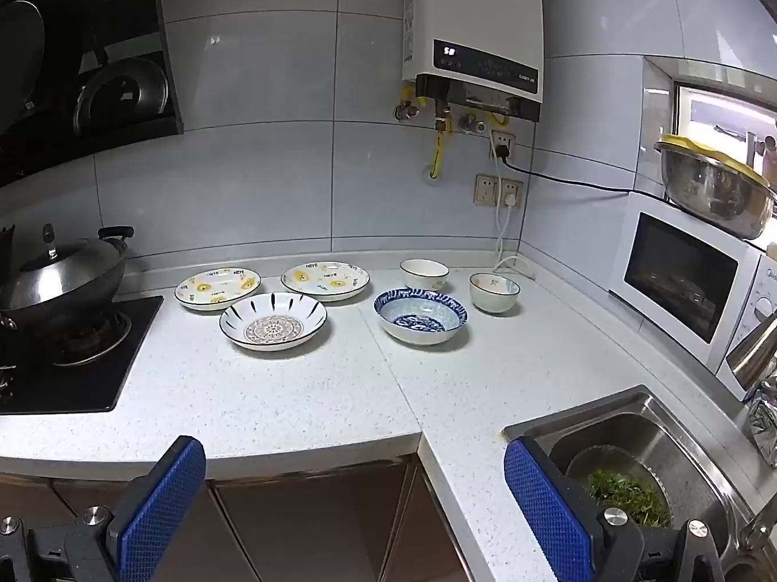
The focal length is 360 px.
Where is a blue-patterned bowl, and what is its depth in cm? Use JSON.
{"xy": [417, 317], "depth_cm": 68.8}
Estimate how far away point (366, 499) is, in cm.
52.2
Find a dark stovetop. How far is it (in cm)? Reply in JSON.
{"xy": [90, 387], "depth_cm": 46.9}
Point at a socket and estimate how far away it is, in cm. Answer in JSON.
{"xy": [485, 187], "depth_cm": 89.3}
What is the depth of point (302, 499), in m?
0.486
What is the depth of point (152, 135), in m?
0.579
